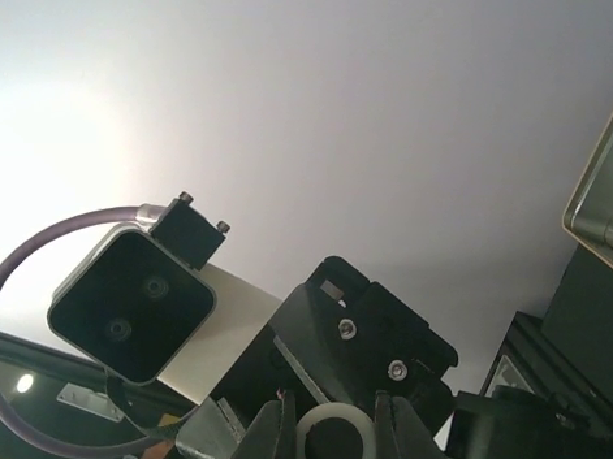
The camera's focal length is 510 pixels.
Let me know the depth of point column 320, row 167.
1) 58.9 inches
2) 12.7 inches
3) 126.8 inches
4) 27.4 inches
4
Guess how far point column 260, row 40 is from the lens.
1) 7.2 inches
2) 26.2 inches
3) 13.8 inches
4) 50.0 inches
2
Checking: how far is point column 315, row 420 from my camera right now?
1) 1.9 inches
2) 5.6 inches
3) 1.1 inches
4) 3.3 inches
4
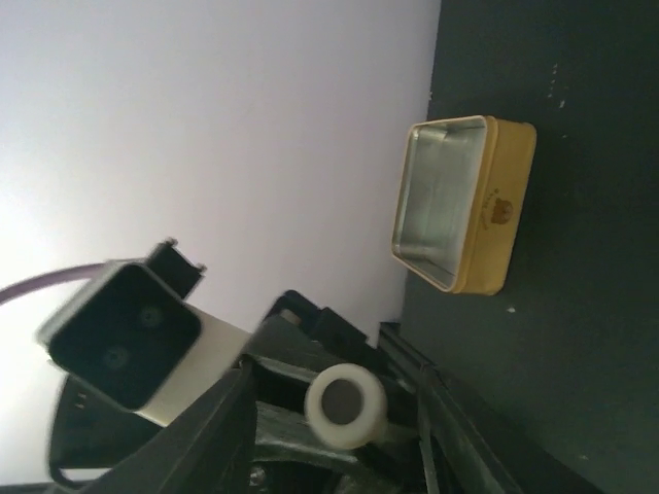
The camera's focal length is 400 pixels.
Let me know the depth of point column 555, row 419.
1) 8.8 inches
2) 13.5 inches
2
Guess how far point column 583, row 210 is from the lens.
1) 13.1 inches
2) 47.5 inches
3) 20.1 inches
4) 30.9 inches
1
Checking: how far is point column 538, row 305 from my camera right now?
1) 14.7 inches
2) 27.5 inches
1
